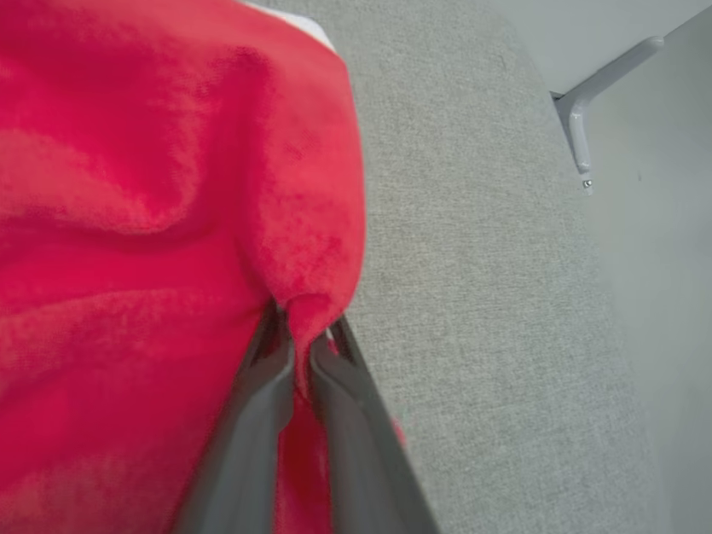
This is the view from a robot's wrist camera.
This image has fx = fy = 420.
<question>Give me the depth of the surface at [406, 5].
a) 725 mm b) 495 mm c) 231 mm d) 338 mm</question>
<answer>c</answer>
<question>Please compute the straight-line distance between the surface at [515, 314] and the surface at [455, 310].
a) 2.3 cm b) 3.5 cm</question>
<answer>b</answer>
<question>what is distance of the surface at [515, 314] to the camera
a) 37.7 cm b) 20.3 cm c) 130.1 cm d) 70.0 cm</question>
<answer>b</answer>
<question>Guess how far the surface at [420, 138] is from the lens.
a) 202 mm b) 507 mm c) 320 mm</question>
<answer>a</answer>
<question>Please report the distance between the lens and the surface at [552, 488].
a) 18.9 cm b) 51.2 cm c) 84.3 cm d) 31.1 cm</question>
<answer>a</answer>
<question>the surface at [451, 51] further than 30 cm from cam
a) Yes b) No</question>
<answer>b</answer>
